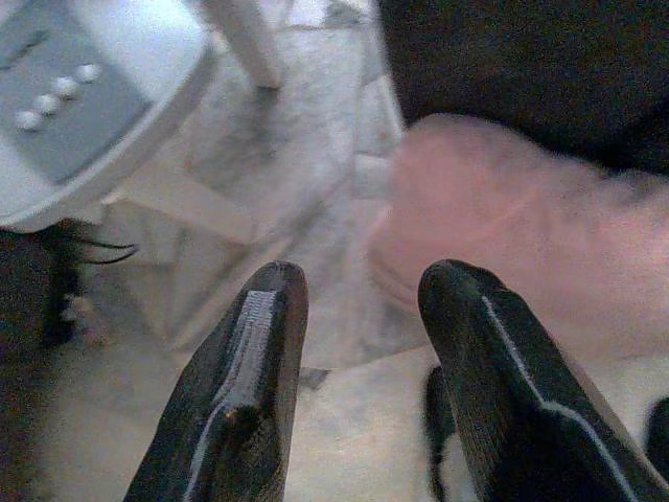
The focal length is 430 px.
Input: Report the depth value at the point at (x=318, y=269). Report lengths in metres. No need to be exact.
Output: 0.68 m.
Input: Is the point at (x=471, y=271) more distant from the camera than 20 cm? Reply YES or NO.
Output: NO.
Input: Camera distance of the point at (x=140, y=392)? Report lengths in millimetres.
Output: 767 mm.
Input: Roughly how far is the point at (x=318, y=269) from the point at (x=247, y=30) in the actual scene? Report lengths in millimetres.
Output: 357 mm.
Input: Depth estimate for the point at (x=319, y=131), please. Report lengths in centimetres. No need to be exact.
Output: 72 cm.
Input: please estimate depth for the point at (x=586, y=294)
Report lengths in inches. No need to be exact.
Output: 14 in.
